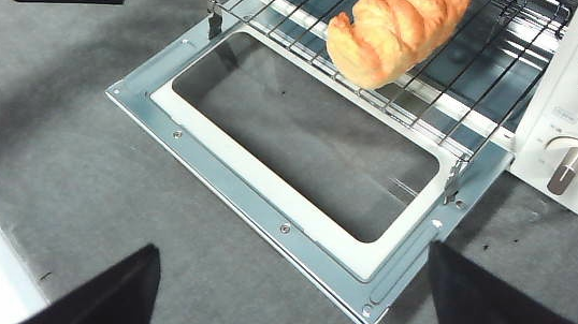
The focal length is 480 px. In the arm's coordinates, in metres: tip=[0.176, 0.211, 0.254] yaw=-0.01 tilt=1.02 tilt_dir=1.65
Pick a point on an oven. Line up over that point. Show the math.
Oven: at (350, 176)
Spot straight below the gripper: below the image
Gap right in the image ≈ 0.015 m
Gap up in the image ≈ 0.166 m
Image right, in the arm's axes = (cos(yaw), sin(yaw)) = (cos(-0.01), sin(-0.01)) = (1.000, -0.010)
Image up, in the arm's axes = (-sin(yaw), cos(yaw)) = (0.010, 1.000)
Move = gap right × image right + gap up × image up = 0.015 × (1.000, -0.010) + 0.166 × (0.010, 1.000) = (0.017, 0.166) m
New position = tip + move = (0.176, 0.211) + (0.017, 0.166) = (0.193, 0.377) m
Distance to move = √(0.017² + 0.166²) = 0.167 m
Lined up before the move (within 0.02 m)? 0.167 ≥ 0.02, so no
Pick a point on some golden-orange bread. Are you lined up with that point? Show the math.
Golden-orange bread: at (405, 19)
Spot straight below the gripper: below the image
Gap right in the image ≈ 0.059 m
Gap up in the image ≈ 0.205 m
Image right, in the arm's axes = (cos(yaw), sin(yaw)) = (cos(-0.01), sin(-0.01)) = (1.000, -0.010)
Image up, in the arm's axes = (-sin(yaw), cos(yaw)) = (0.010, 1.000)
Move = gap right × image right + gap up × image up = 0.059 × (1.000, -0.010) + 0.205 × (0.010, 1.000) = (0.061, 0.204) m
New position = tip + move = (0.176, 0.211) + (0.061, 0.204) = (0.237, 0.415) m
Distance to move = √(0.061² + 0.204²) = 0.213 m
Lined up (within 0.02 m)? 0.213 ≥ 0.02, so no
